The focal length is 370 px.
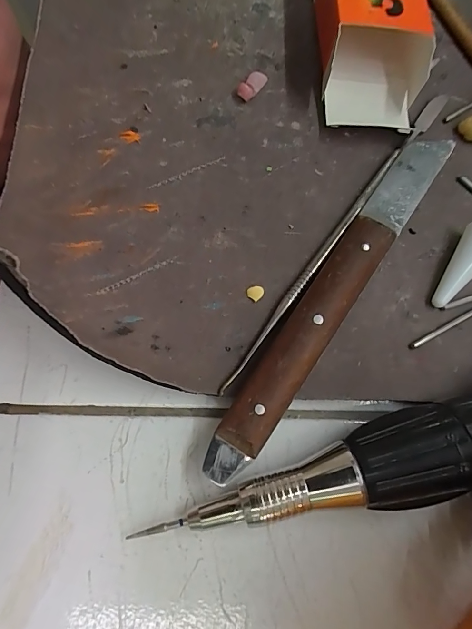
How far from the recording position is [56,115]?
142mm

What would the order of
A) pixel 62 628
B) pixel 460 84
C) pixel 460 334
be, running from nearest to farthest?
pixel 62 628, pixel 460 334, pixel 460 84

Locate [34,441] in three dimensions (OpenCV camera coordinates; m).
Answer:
(-0.066, 0.041, 0.120)

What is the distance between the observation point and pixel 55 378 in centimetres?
12.4

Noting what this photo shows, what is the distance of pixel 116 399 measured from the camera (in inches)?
4.91

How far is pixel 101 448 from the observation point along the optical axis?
0.395ft

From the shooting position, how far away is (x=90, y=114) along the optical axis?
0.145m

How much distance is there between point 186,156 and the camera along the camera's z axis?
0.469 ft

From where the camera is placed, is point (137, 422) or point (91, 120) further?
point (91, 120)

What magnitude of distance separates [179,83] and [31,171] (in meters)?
0.068

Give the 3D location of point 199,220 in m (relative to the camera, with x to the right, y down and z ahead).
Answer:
(-0.014, -0.036, 0.138)

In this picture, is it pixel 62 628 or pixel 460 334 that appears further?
pixel 460 334

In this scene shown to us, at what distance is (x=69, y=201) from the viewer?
0.134 m

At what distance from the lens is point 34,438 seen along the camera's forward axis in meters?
0.120

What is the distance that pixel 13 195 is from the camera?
12.9 cm

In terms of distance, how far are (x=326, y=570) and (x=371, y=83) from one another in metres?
0.183

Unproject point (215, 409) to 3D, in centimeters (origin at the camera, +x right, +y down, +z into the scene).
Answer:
(-0.7, 3.3, 12.6)

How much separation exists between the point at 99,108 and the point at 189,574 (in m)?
0.170

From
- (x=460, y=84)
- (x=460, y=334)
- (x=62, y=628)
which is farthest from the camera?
(x=460, y=84)

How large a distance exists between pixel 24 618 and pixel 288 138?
18.5 centimetres

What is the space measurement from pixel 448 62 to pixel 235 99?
0.329ft

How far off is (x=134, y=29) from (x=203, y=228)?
0.318 ft

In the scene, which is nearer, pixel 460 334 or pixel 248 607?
pixel 248 607
